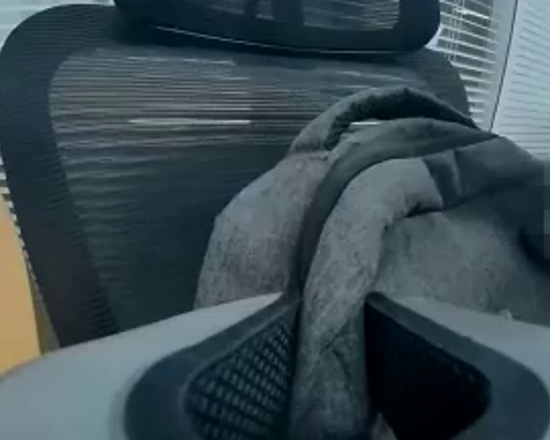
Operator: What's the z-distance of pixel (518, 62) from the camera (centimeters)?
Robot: About 50.4 cm.
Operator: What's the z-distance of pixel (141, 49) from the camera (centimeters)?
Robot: About 22.9 cm.
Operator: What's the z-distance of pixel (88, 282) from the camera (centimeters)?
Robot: About 23.3 cm.
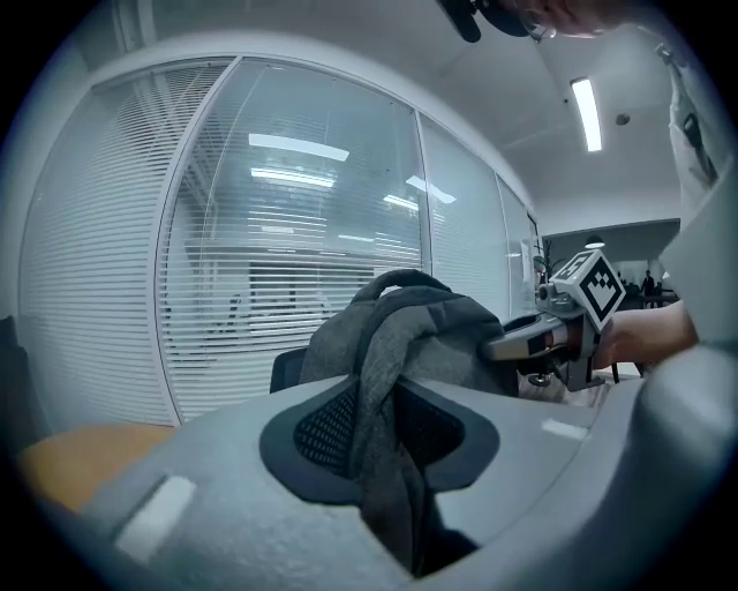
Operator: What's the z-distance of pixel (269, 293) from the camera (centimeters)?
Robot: About 49.3 cm.
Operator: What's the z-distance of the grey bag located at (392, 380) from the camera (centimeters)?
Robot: About 9.4 cm.
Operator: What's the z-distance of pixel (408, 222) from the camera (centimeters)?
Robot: About 75.6 cm.
